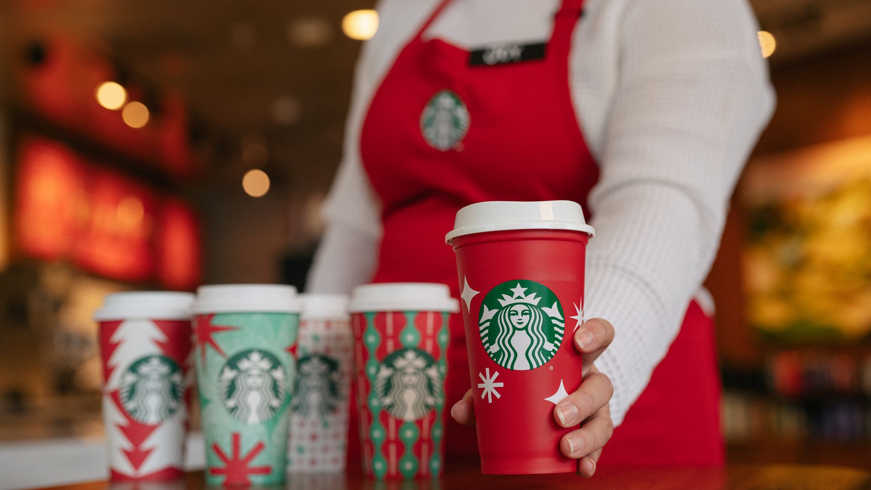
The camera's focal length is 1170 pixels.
In the comparison between the teal cup with starburst pattern at pixel <246, 378> and the red reusable cup at pixel <522, 326>, the closer to the camera is the red reusable cup.
The direct distance between the red cup with green ornament pattern at pixel <402, 377> and the teal cup with starburst pattern at pixel <246, 378> works out to 13 centimetres.
The estimated depth of the red cup with green ornament pattern at pixel <402, 377> from the camera is 95 centimetres.
